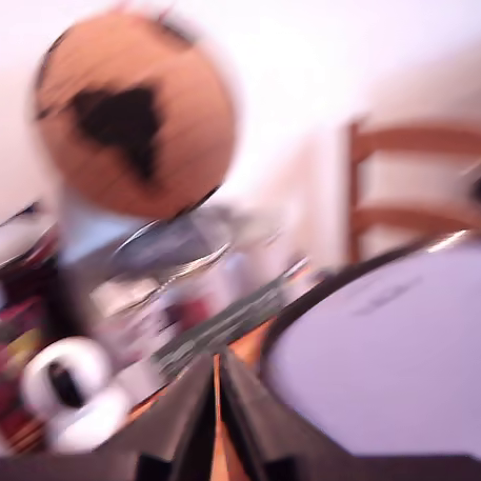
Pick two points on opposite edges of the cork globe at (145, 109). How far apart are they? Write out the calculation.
Physical span ≈ 19.6 cm
Edges: (52, 157), (218, 73)
Span in the image = √((218 - 52)² + (157 - 73)²) = 186 px
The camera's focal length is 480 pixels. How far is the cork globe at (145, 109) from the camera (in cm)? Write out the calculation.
Distance from the camera = focal length × physical span / span in the image = 480 × 19.6 / 186 = 50.6 cm
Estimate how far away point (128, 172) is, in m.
0.486
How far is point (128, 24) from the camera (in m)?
0.481
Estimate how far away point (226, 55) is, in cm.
78.6
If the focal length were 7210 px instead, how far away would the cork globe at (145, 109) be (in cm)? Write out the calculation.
Distance from the camera = focal length × physical span / span in the image = 7210 × 19.6 / 186 = 759.8 cm
